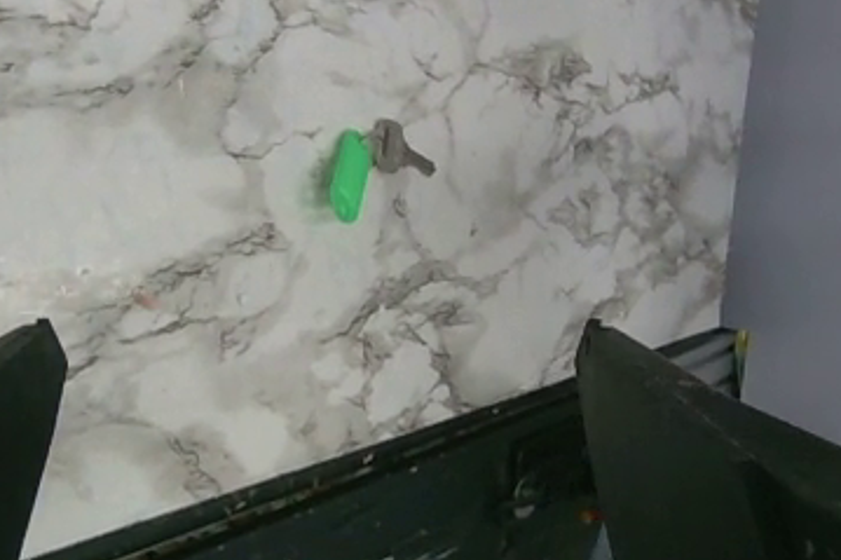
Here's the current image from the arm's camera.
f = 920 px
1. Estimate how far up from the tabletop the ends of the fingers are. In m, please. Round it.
About 0.19 meters
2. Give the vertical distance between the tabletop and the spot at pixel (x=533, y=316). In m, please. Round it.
About 0.00 meters
